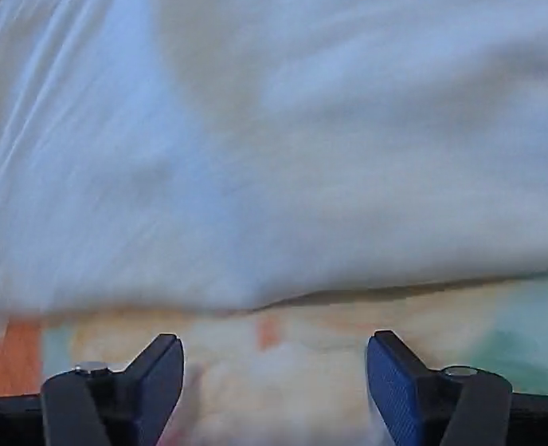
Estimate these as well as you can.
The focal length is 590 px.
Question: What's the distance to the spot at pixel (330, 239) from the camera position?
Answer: 17.3 cm

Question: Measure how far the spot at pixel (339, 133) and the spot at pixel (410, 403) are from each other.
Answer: 10.5 cm

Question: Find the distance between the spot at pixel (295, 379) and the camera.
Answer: 16.1 cm

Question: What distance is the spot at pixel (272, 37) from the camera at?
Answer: 22.8 cm

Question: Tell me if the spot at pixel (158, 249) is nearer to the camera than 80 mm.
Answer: nope

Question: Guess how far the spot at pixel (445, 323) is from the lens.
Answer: 14.3 cm

